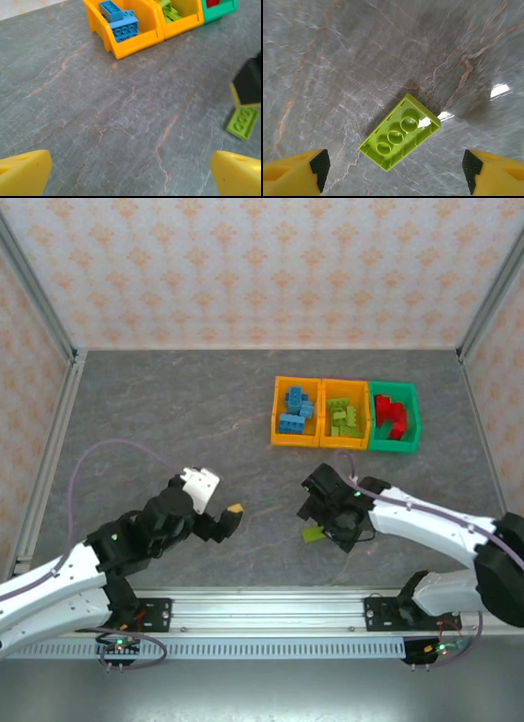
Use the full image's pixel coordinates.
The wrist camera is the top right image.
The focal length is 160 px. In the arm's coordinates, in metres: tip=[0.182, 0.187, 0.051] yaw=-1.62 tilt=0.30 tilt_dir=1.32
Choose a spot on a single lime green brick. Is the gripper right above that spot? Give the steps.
Single lime green brick: at (399, 132)
Going straight down, the gripper lands at: (405, 131)
Gap right in the picture ≈ -0.004 m
Gap up in the picture ≈ -0.001 m
Picture right, in the arm's axes = (cos(yaw), sin(yaw)) = (cos(-1.62), sin(-1.62)) = (-0.049, -0.999)
Picture up, in the arm's axes = (-sin(yaw), cos(yaw)) = (0.999, -0.049)
Move = gap right × picture right + gap up × picture up = -0.004 × (-0.049, -0.999) + (-0.001) × (0.999, -0.049) = (-0.001, 0.004) m
Goal = tip + move = (0.182, 0.187) + (-0.001, 0.004) = (0.181, 0.191) m
Distance to move = √((-0.001)² + 0.004²) = 0.004 m
Lined up (within 0.02 m)? 0.004 < 0.02, so yes
